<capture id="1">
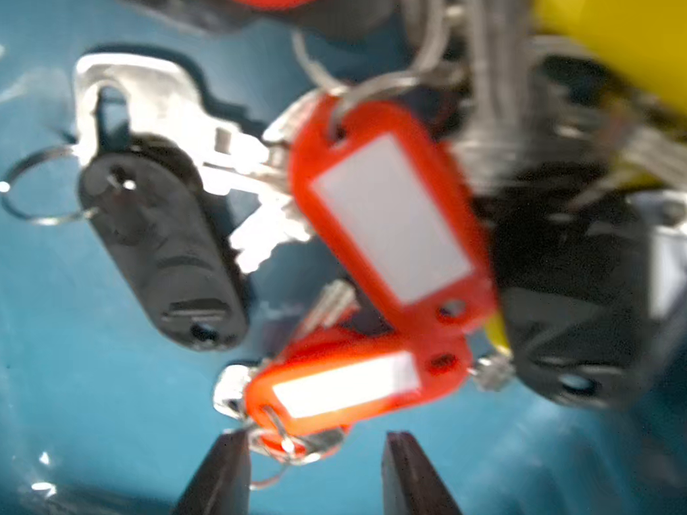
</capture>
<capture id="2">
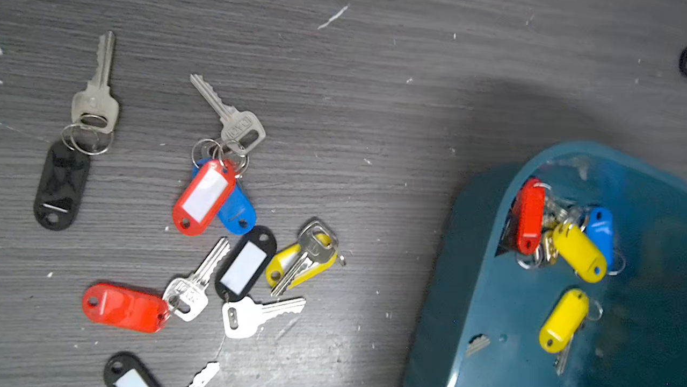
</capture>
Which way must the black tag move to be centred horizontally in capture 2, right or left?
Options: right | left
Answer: right
